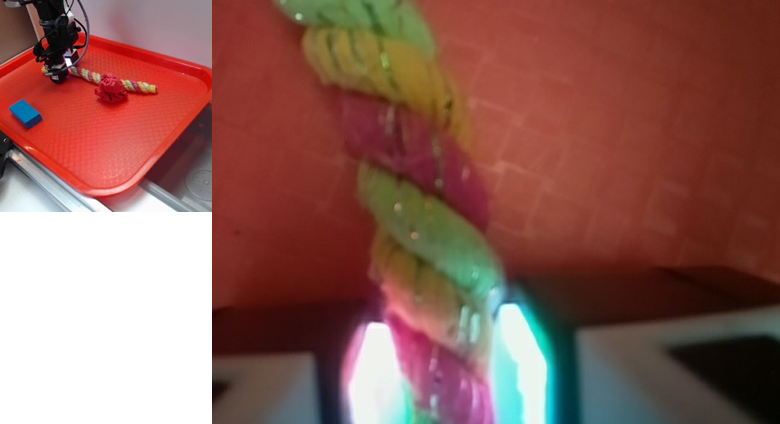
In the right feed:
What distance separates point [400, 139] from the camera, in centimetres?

Roughly 6.1 centimetres.

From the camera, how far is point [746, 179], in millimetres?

Roughly 75 millimetres from the viewpoint.

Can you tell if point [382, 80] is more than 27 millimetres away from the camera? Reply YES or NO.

YES

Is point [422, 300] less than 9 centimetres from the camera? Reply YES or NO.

YES

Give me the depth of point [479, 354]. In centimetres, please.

About 6.4 centimetres.

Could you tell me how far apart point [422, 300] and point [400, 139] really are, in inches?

approx 1.0 inches

